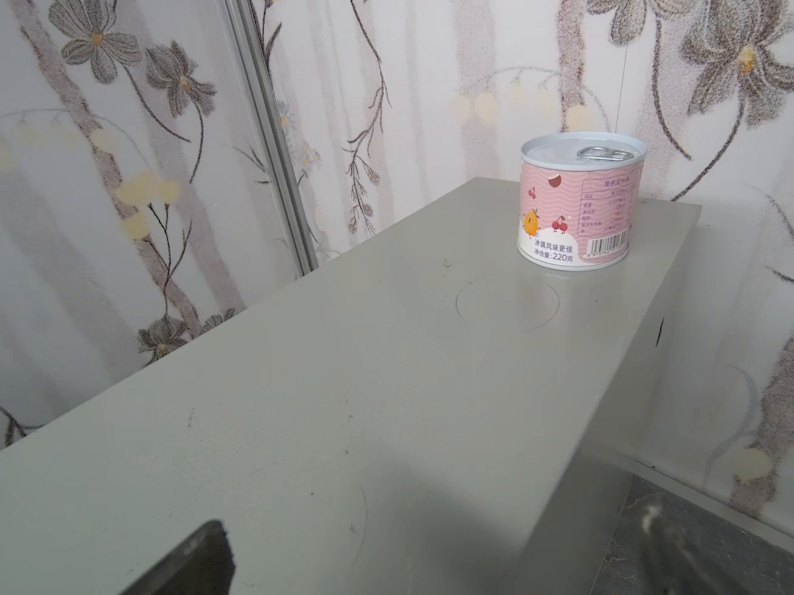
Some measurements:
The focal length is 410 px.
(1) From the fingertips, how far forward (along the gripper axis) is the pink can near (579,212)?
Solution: 7.1 in
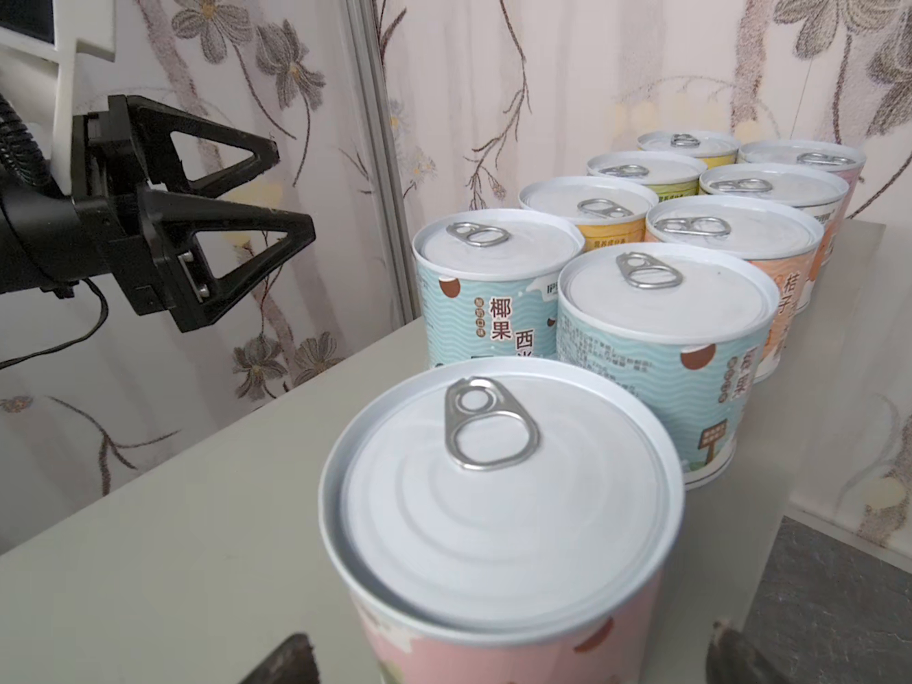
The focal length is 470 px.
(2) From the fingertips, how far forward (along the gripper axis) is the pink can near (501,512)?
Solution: 0.4 in
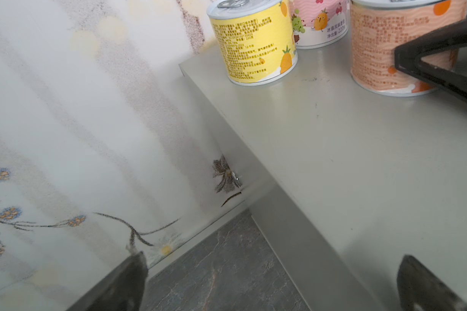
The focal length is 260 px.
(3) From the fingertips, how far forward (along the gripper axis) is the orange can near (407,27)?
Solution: 3.9 in
